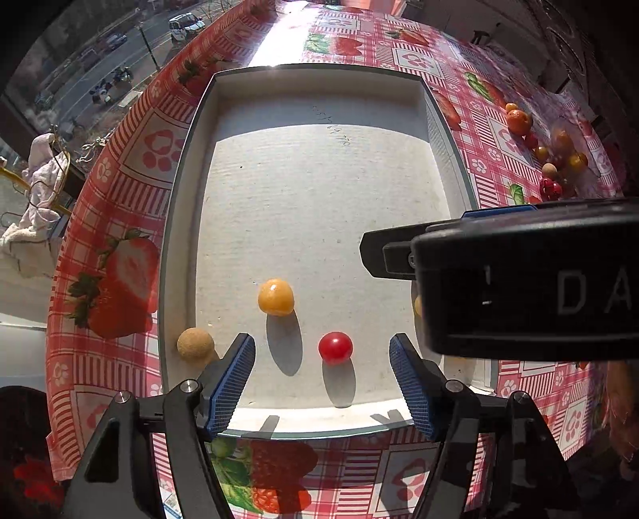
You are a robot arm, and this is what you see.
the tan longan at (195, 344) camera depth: 131 millimetres
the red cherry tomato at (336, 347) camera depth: 137 millimetres
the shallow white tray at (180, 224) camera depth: 146 millimetres
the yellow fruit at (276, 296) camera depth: 138 millimetres
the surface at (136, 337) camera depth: 143 millimetres
